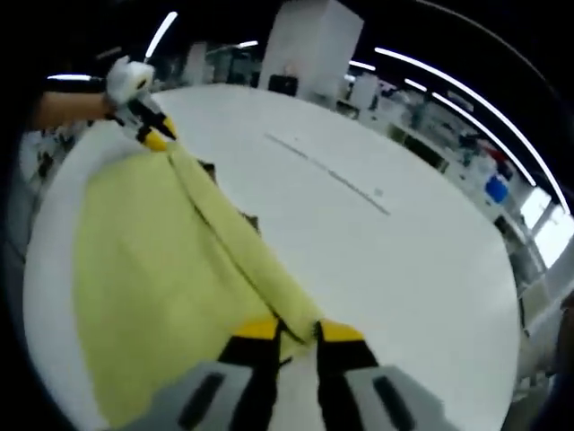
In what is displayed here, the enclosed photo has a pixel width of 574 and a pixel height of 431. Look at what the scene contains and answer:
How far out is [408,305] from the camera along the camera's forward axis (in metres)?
0.149

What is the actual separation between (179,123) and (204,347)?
50.0 centimetres

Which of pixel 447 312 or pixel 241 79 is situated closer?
pixel 447 312

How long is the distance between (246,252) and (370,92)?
7.855ft

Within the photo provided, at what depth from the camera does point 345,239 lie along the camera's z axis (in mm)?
193

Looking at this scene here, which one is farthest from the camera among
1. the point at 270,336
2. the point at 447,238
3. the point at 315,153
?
the point at 315,153

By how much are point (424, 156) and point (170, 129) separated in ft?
10.259

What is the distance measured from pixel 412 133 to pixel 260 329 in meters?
2.377

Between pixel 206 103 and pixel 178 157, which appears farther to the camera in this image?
pixel 206 103

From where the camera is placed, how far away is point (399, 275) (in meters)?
0.174

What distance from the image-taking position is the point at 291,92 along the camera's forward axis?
2.037 meters

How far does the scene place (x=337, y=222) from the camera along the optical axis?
0.687 feet

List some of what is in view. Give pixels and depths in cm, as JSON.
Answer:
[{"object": "garment", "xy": [143, 268], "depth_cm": 11.5}]

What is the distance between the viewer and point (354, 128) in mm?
612

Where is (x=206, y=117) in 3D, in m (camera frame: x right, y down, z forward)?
(-0.240, -0.316, 0.408)

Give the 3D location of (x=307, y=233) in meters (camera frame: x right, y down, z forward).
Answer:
(0.013, 0.001, 0.187)

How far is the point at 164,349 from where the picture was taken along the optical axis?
0.272ft

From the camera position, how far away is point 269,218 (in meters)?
0.190
